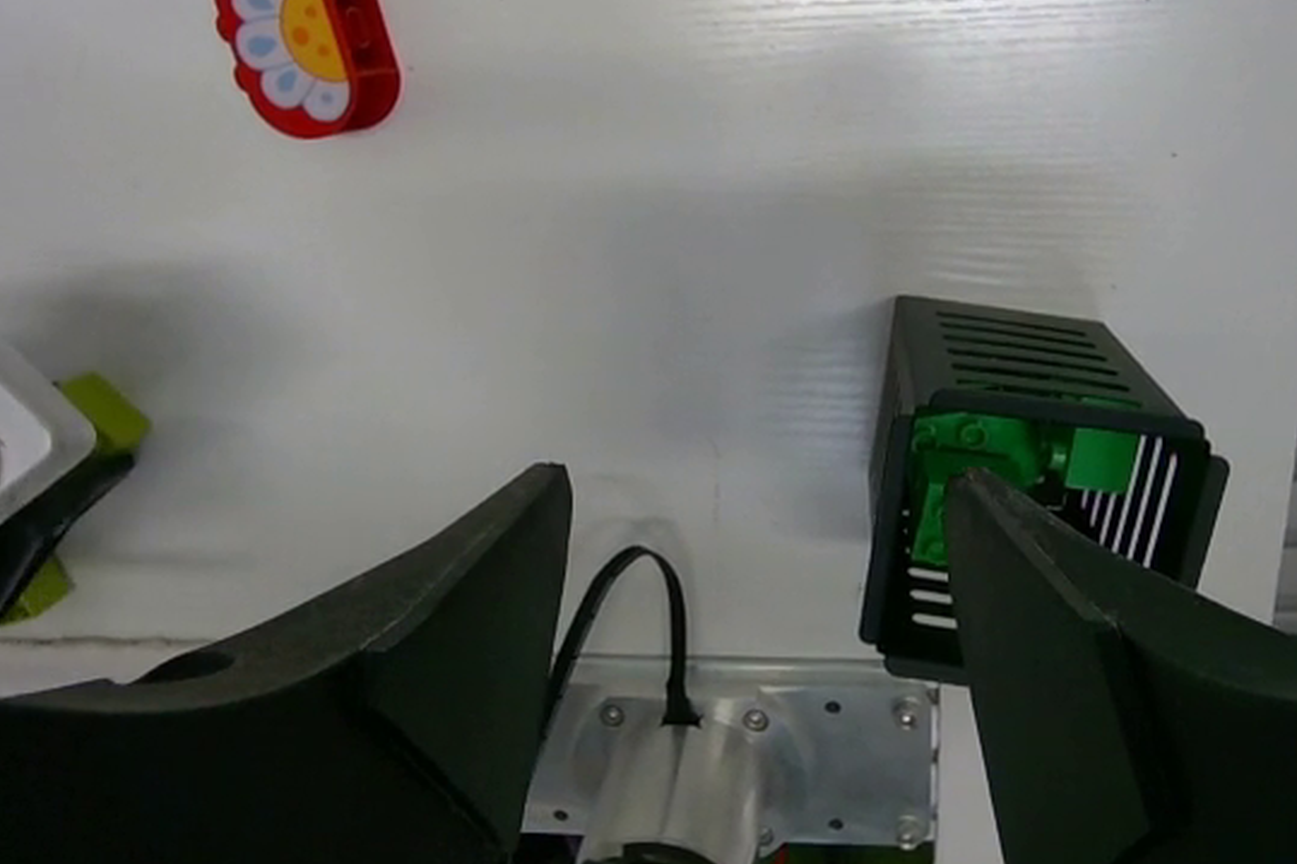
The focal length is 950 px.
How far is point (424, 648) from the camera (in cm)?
8.5
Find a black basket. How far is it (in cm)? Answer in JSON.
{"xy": [961, 357], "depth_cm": 27.4}
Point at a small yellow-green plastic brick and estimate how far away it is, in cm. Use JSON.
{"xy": [121, 427], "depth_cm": 37.1}
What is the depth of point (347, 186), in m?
0.34
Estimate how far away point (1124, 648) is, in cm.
7.8
